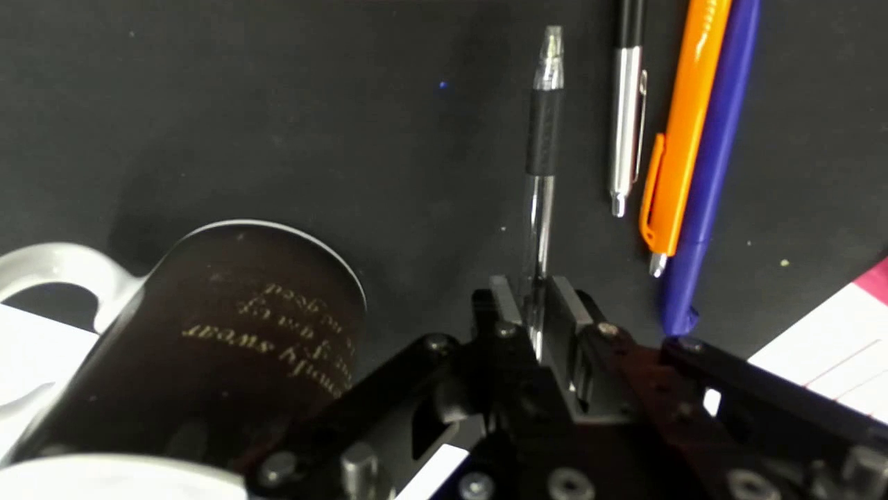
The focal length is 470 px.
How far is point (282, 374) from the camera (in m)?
0.131
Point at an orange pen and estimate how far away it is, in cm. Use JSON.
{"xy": [673, 157], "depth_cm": 15.8}
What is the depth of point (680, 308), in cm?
19.3
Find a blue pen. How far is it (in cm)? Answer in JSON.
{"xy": [680, 317], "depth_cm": 19.6}
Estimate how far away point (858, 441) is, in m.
0.088
